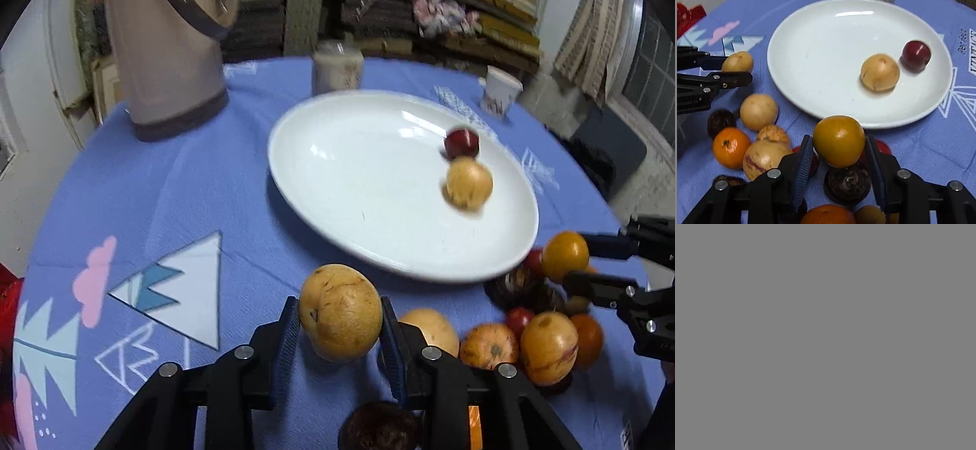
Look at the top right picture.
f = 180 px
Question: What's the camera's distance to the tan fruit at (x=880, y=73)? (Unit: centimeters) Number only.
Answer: 18.9

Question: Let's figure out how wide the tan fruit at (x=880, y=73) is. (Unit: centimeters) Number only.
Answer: 4.6

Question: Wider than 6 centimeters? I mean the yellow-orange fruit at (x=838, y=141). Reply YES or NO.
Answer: NO

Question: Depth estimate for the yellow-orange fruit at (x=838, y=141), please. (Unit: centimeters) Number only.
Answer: 11.0

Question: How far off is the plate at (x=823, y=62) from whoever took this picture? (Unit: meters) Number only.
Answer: 0.243

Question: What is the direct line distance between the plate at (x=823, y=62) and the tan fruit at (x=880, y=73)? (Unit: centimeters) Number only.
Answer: 8.8

